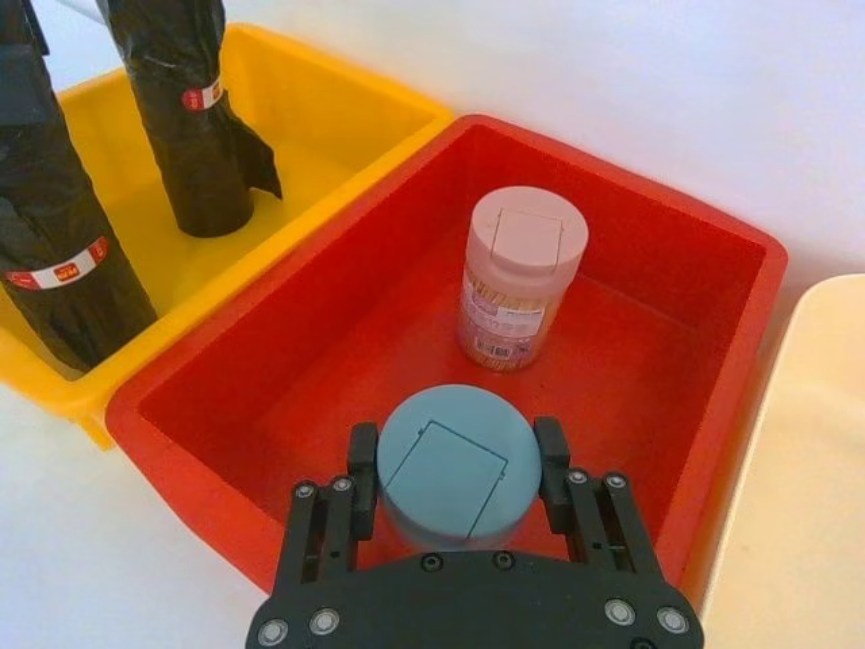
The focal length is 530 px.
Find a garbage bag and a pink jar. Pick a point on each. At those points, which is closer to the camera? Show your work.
Garbage bag: pixel (211, 156), depth ≈ 27.8 cm
Pink jar: pixel (530, 235), depth ≈ 21.8 cm
Depths: 21.8 < 27.8
Closer to the camera: pink jar
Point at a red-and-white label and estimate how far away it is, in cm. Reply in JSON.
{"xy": [73, 269], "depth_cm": 20.7}
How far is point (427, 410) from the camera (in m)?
0.163
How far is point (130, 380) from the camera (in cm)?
18.0
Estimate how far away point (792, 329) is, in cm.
20.7
